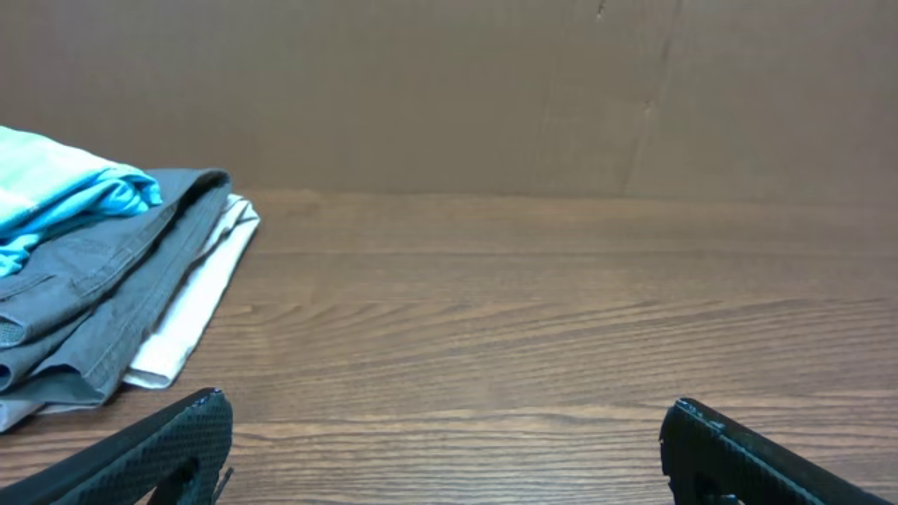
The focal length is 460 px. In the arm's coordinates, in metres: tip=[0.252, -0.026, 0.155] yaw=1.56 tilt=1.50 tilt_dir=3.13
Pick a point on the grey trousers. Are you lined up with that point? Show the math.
Grey trousers: at (82, 307)
Spot straight below the gripper: below the picture
Offset right in the picture ≈ -0.217 m
Offset up in the picture ≈ 0.156 m
Picture right, in the arm's axes = (cos(yaw), sin(yaw)) = (cos(1.56), sin(1.56)) = (0.011, 1.000)
Picture up, in the arm's axes = (-sin(yaw), cos(yaw)) = (-1.000, 0.011)
Move = offset right * picture right + offset up * picture up = -0.217 * (0.011, 1.000) + 0.156 * (-1.000, 0.011) = (-0.158, -0.215) m
Goal = tip + move = (0.252, -0.026) + (-0.158, -0.215) = (0.094, -0.241) m
Length of the move = sqrt((-0.158)^2 + (-0.215)^2) = 0.267 m
Lined up (within 0.02 m)? 0.267 >= 0.02, so no
